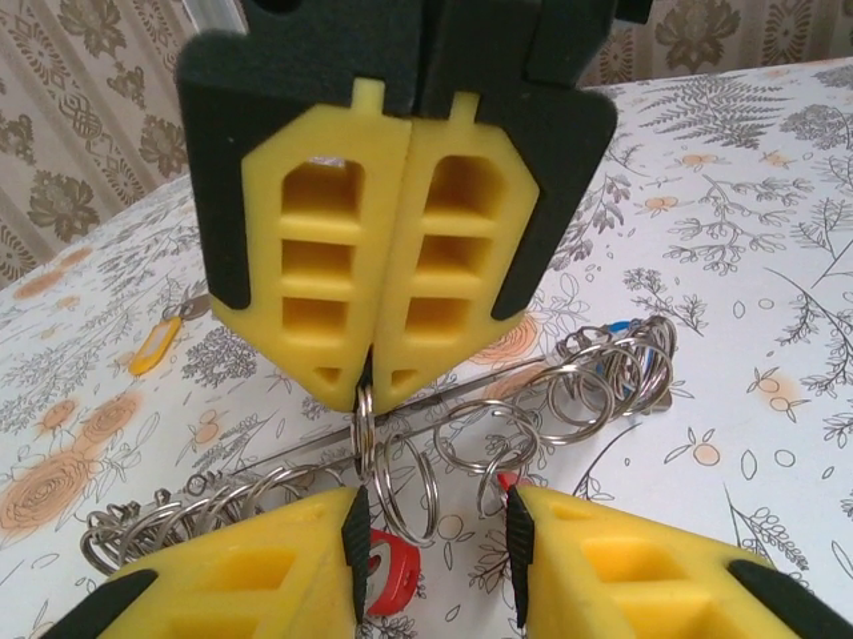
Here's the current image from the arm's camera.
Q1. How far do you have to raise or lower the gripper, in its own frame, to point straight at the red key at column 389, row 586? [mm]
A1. 73 mm down.

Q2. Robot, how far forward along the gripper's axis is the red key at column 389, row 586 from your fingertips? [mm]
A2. 39 mm forward.

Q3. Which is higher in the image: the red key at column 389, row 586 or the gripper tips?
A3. The gripper tips.

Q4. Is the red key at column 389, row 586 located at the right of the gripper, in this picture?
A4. no

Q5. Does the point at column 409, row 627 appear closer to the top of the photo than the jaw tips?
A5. No.

